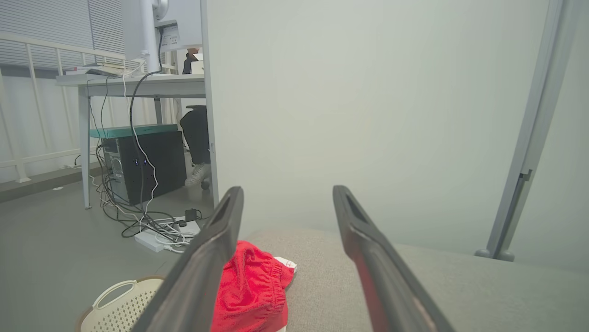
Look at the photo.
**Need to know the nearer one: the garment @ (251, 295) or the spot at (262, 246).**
The garment @ (251, 295)

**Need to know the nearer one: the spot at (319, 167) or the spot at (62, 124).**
The spot at (319, 167)

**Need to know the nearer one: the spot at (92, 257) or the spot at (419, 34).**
The spot at (419, 34)

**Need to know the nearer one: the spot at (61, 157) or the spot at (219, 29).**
The spot at (219, 29)

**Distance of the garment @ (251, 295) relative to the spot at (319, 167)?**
58.0 cm

